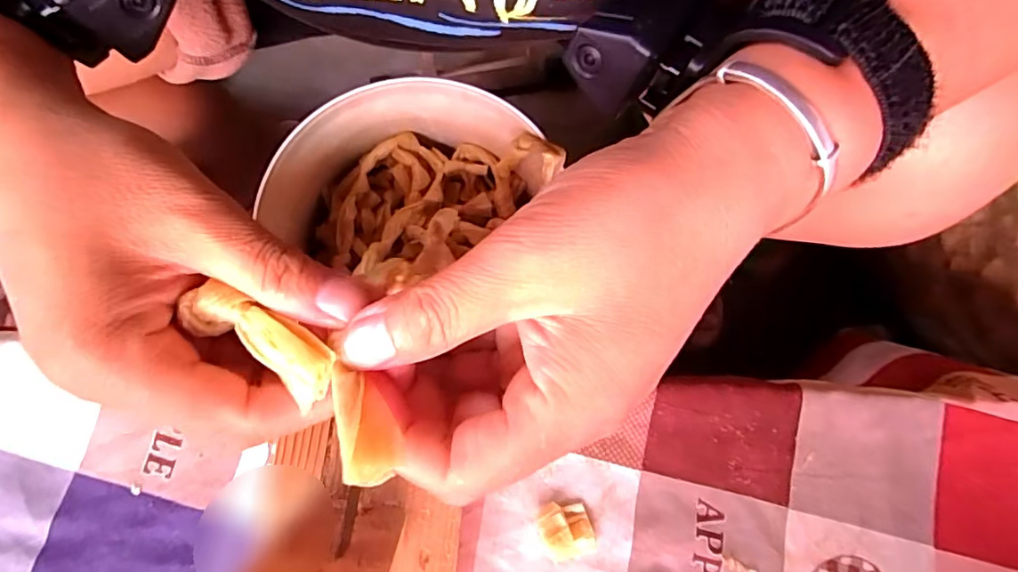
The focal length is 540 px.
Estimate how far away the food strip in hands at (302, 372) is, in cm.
15.2
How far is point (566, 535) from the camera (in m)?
0.266
